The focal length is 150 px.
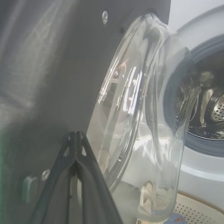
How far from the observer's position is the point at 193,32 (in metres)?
0.383

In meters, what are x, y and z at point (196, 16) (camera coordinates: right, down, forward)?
(0.187, -0.214, 0.375)

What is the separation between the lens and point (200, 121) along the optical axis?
19.56 inches

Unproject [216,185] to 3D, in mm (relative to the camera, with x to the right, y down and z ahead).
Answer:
(308, 221, 525)

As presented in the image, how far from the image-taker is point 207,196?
21.54 inches

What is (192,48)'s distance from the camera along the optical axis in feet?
1.292

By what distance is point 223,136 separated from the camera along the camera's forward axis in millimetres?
488

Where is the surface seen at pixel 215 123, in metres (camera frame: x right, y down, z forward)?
(0.282, 0.032, 0.489)

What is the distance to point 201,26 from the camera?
37.3cm

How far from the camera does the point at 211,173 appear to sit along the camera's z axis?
0.520 metres

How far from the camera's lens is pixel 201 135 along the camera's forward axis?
502mm

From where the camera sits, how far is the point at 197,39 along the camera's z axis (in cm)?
38.6
